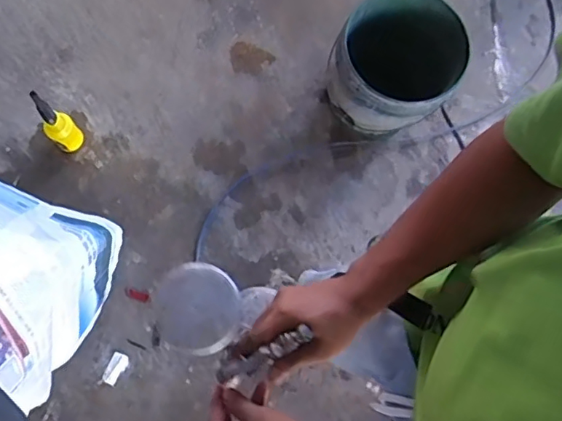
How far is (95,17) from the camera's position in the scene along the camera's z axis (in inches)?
63.44

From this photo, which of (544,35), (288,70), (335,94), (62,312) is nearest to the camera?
(62,312)

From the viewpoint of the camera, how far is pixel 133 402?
1.403 m

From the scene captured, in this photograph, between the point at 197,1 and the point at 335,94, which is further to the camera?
the point at 197,1

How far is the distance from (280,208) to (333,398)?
1.732 ft

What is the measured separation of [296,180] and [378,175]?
0.245m

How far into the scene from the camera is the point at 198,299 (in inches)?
18.82

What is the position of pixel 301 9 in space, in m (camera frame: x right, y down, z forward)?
(0.064, -0.649, 1.702)

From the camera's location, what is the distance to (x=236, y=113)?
154.7 cm

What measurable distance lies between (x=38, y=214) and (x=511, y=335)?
1.028 metres

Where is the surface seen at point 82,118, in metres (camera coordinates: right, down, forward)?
(-0.585, -0.271, 1.524)

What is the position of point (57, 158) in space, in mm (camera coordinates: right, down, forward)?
(-651, -150, 1502)

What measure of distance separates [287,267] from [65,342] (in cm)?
59.4

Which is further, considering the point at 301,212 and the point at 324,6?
the point at 324,6

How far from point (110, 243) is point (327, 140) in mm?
700

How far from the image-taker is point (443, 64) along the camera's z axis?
1.370 m

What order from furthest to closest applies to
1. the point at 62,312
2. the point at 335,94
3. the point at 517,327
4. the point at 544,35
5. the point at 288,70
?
the point at 544,35 → the point at 288,70 → the point at 335,94 → the point at 62,312 → the point at 517,327

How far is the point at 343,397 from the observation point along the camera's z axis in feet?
4.779

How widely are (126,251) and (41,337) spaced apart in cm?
44.6

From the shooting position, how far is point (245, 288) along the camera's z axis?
141.7 cm

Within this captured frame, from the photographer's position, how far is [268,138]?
5.090ft

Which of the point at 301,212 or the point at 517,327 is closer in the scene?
the point at 517,327

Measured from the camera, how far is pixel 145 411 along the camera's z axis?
142.0 centimetres
